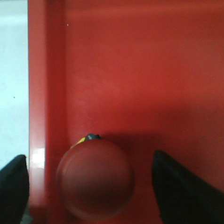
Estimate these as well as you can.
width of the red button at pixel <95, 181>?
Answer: about 0.038 metres
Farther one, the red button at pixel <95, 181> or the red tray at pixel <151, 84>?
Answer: the red tray
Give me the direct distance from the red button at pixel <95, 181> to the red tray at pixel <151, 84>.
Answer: about 0.108 metres
